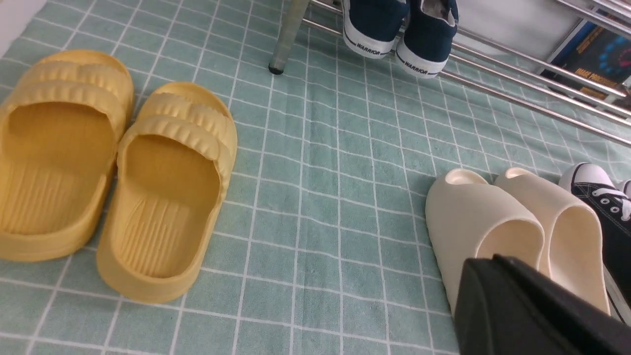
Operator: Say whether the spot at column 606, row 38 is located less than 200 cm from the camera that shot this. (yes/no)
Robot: yes
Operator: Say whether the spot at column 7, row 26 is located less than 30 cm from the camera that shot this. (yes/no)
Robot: no
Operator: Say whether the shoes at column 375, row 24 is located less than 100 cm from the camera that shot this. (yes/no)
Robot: yes
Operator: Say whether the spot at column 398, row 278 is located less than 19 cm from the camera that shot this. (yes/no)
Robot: no
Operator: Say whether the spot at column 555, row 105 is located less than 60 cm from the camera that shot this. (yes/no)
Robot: no
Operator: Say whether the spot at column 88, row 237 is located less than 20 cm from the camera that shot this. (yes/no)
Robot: no
